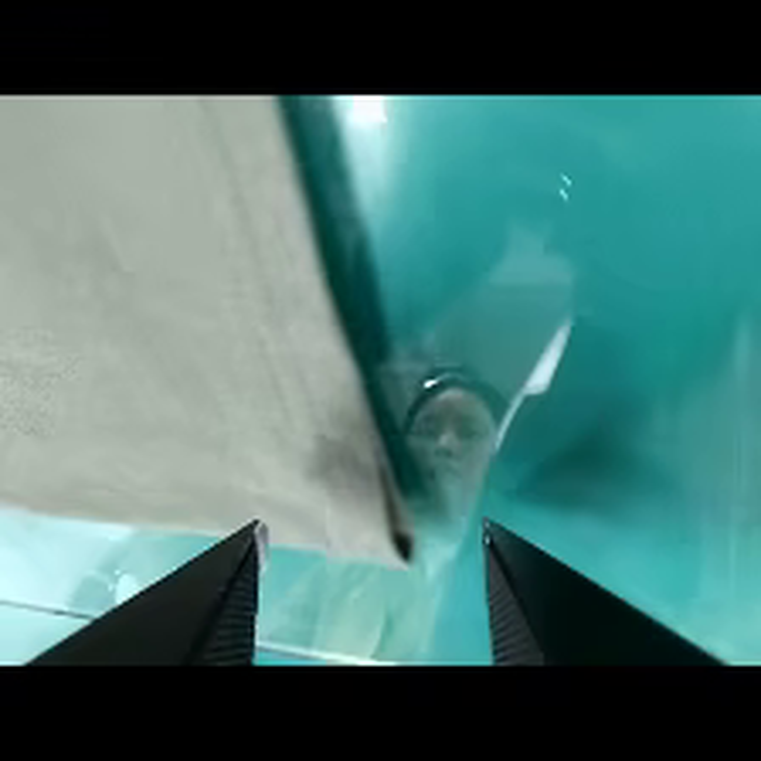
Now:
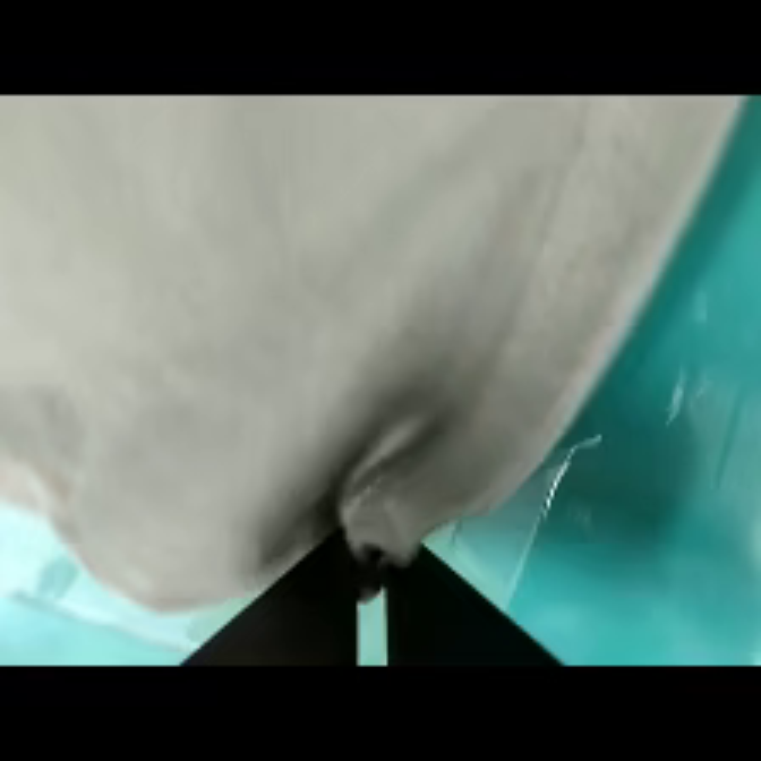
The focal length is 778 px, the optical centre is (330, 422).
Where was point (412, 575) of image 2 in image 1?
on the gripper
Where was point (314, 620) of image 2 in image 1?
on the gripper
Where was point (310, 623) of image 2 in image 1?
on the gripper
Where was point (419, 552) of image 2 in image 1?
on the gripper
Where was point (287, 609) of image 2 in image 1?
on the gripper
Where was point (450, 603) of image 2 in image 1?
on the gripper
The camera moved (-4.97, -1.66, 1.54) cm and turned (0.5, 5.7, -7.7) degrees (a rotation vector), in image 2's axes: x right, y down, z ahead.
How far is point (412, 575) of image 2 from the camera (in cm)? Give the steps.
Same point in image 1: it moves with the camera, so can't triangulate
Estimated depth: about 13.3 cm
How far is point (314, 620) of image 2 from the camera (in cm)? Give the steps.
Same point in image 1: it moves with the camera, so can't triangulate
Estimated depth: about 11.7 cm
